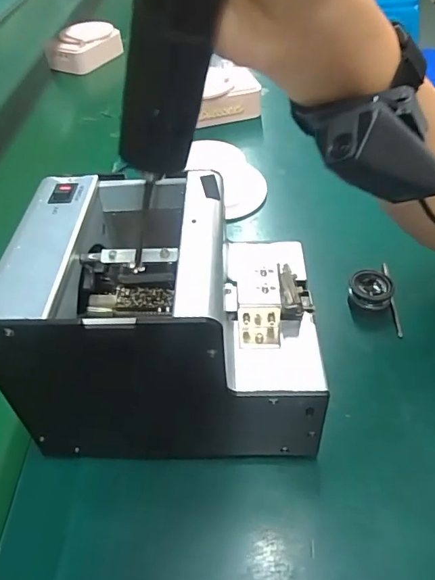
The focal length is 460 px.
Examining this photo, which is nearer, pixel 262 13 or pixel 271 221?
pixel 262 13

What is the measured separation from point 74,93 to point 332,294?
2.173ft

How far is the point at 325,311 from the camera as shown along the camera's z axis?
16.42 inches

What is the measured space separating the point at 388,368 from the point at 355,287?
0.224 ft

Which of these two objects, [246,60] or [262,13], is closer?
[262,13]

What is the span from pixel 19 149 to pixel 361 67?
64.7 cm

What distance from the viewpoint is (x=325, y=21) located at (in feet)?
0.576

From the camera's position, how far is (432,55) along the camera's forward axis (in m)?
1.417

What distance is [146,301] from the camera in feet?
1.093

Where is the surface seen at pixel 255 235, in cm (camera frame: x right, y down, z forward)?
(3.9, -5.7, 47.2)

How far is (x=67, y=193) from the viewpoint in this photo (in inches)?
11.32

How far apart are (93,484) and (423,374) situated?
257 mm

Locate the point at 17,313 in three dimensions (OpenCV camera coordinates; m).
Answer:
(-0.098, 0.011, 0.227)

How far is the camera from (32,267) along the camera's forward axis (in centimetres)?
24.8

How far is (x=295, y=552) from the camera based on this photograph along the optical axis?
0.954 feet

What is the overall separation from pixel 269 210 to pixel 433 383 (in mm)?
226

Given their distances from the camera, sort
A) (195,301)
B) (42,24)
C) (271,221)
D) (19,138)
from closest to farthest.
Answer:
(195,301) < (271,221) < (19,138) < (42,24)

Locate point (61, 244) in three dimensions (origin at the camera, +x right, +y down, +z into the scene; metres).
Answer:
(-0.089, -0.027, 0.260)

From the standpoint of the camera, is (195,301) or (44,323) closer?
(44,323)

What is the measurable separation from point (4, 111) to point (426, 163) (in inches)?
28.88

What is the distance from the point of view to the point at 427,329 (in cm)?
39.6

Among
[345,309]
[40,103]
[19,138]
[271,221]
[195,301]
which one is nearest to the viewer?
[195,301]

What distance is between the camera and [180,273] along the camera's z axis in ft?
0.885
